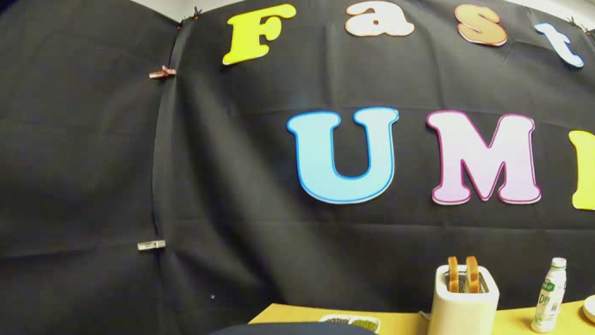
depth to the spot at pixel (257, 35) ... 93.4cm
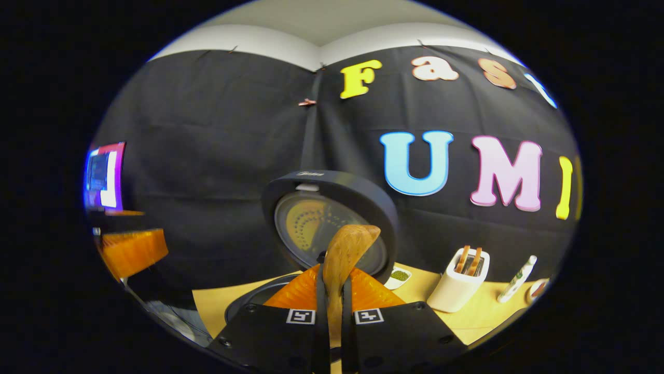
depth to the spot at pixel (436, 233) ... 60.0cm
